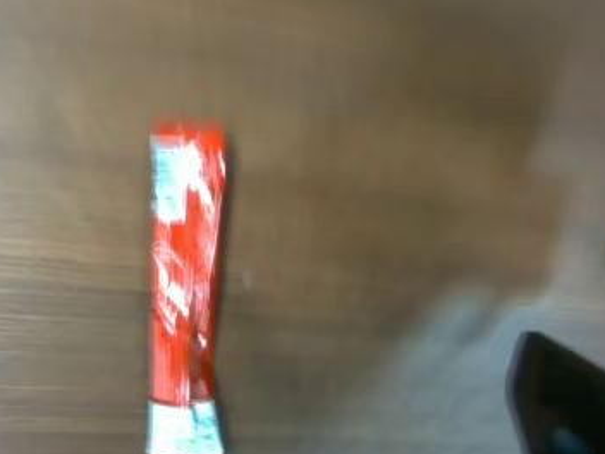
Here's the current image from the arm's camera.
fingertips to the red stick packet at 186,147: 0.163 metres
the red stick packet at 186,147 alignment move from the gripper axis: 0.025 metres left, 0.030 metres down
